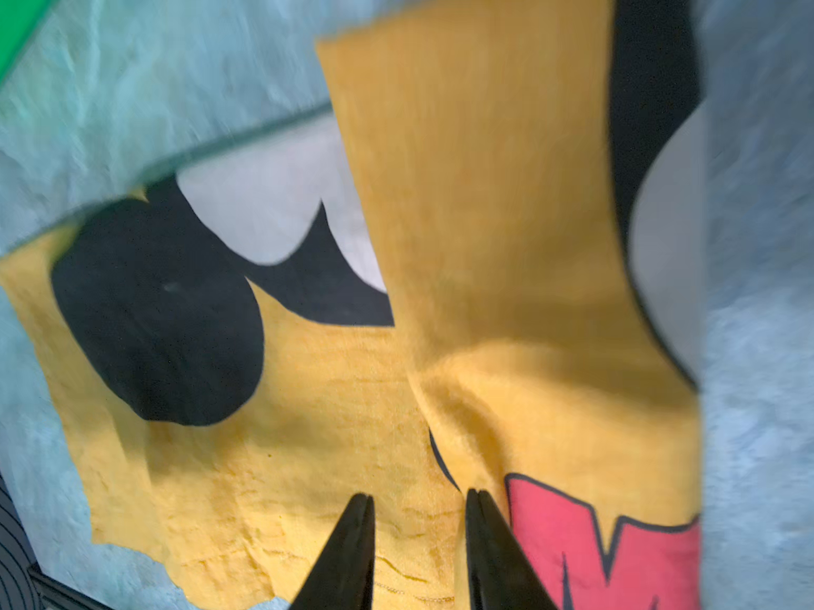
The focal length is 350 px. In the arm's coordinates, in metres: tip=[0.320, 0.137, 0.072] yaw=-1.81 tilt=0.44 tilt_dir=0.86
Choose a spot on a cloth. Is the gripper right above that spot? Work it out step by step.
Cloth: at (486, 377)
Spot straight below the gripper: (460, 415)
Offset right in the image ≈ 0.009 m
Offset up in the image ≈ 0.015 m
Image right, in the arm's axes = (cos(yaw), sin(yaw)) = (cos(-1.81), sin(-1.81)) = (-0.237, -0.972)
Image up, in the arm's axes = (-sin(yaw), cos(yaw)) = (0.972, -0.237)
Move = offset right × image right + offset up × image up = 0.009 × (-0.237, -0.972) + 0.015 × (0.972, -0.237) = (0.012, -0.012) m
Goal = tip + move = (0.320, 0.137) + (0.012, -0.012) = (0.332, 0.125) m
Distance to move = √(0.012² + (-0.012)²) = 0.017 m
Lined up (within 0.02 m)? 0.017 < 0.02, so yes
